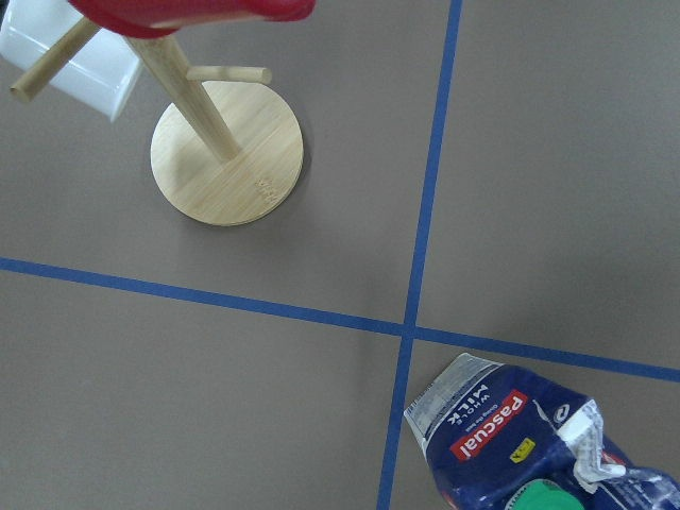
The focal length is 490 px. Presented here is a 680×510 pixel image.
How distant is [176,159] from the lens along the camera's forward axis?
407 mm

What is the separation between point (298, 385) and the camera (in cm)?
39.4

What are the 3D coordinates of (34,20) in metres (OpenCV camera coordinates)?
(-0.166, -0.129, 0.266)

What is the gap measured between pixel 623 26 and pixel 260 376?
17.03 inches

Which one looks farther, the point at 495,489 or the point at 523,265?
the point at 523,265

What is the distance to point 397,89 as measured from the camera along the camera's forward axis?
42.6cm

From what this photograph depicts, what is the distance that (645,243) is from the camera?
405 millimetres

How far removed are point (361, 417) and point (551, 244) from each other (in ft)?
0.683

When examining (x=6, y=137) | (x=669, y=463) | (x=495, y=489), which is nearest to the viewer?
(x=495, y=489)

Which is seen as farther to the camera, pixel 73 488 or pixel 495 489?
pixel 73 488

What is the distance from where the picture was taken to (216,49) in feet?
1.427

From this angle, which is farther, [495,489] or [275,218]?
[275,218]

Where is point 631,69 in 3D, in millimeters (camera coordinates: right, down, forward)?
(251, -163, 425)

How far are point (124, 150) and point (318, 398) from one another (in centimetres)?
26.6

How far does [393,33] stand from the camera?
1.422 ft

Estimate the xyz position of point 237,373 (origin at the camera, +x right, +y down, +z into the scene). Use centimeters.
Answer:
(-8.3, 9.3, 39.6)

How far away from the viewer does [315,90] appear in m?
0.427

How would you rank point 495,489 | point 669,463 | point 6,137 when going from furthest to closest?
point 6,137 > point 669,463 > point 495,489

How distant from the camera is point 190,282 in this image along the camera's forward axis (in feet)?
1.334

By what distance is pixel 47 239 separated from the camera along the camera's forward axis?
0.413 metres

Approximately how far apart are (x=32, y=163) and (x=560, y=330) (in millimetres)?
463

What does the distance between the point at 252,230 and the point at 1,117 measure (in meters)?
0.245

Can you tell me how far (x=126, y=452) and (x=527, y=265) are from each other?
1.160 ft
